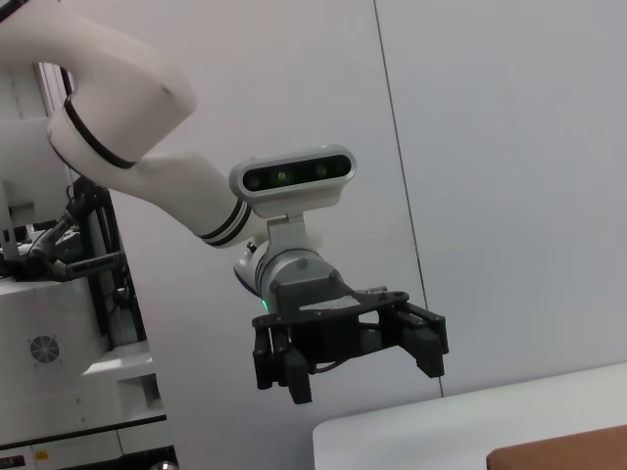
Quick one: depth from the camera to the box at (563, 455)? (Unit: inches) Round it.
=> Approx. 22 inches.
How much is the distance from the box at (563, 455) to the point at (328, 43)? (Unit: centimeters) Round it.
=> Approx. 58 centimeters.
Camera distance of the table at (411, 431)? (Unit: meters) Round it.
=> Approx. 0.82 meters.
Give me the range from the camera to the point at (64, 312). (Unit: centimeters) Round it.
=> Approx. 125 centimeters.
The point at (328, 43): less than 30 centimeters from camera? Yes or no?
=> No.
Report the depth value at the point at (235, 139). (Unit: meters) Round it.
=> Approx. 0.83 meters.
